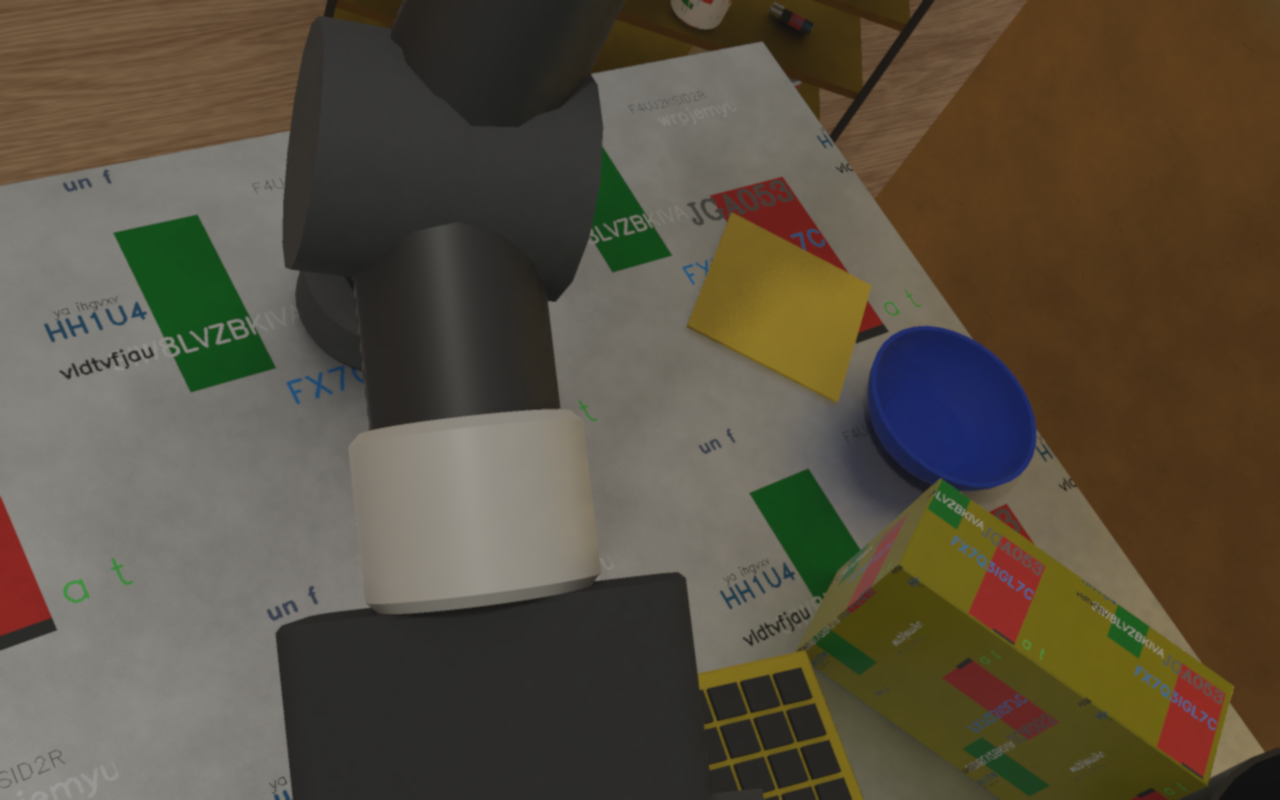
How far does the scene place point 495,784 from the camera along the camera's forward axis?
351mm

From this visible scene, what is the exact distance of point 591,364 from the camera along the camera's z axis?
78.1 centimetres

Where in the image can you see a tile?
(781, 307)

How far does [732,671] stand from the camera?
69.5 cm

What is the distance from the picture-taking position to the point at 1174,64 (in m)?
1.083

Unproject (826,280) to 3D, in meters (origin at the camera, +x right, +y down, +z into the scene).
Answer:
(0.116, -0.074, 0.877)

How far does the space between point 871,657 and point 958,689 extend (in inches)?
1.75

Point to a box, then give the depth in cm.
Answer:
(1014, 663), 65.1 cm

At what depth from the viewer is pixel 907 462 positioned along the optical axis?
2.579ft

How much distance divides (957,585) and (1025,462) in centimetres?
18.0

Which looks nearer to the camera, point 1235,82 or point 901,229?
point 1235,82

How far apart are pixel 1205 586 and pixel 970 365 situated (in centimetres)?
47.9

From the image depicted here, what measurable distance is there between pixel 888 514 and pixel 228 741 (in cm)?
38.1

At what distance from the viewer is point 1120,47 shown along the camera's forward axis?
1117mm

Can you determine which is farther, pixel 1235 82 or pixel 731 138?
pixel 1235 82

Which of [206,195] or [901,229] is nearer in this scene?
[206,195]

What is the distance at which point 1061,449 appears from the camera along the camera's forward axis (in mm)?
1281

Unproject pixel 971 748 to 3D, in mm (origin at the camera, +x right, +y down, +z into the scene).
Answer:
(167, 175, 711)

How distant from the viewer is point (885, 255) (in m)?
0.911
